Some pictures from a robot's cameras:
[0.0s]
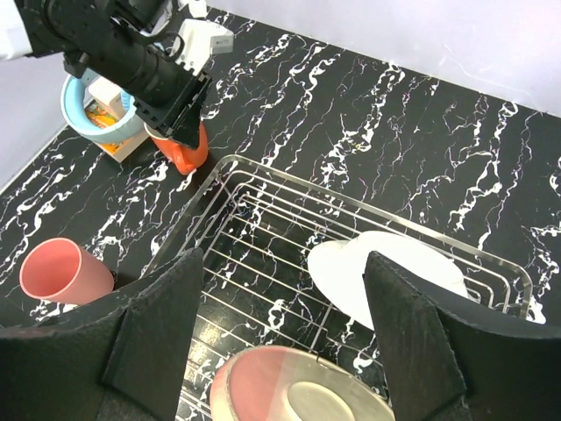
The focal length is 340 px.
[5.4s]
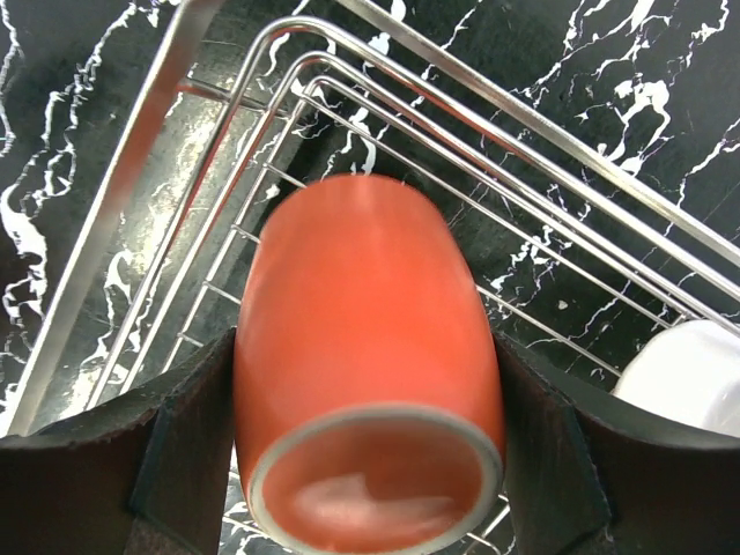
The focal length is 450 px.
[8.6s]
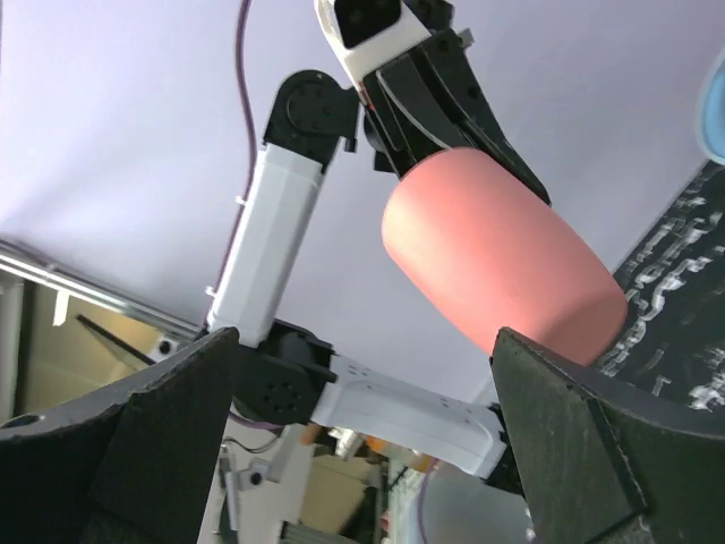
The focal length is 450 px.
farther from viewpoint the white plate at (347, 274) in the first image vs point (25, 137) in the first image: Point (25, 137) in the first image
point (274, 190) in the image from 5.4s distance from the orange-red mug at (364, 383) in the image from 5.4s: 0.142 metres
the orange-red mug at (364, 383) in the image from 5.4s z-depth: 0.090 metres
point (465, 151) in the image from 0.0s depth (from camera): 0.571 metres
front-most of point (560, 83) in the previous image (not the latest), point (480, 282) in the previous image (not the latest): Point (560, 83) in the previous image (not the latest)
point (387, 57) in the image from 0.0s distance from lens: 0.665 metres
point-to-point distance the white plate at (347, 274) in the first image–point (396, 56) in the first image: 0.500 metres
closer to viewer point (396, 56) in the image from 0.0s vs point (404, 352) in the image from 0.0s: Point (404, 352) in the image from 0.0s
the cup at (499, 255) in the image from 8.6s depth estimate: 0.182 metres
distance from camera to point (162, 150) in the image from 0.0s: 0.536 metres
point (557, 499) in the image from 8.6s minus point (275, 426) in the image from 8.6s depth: -0.786 metres
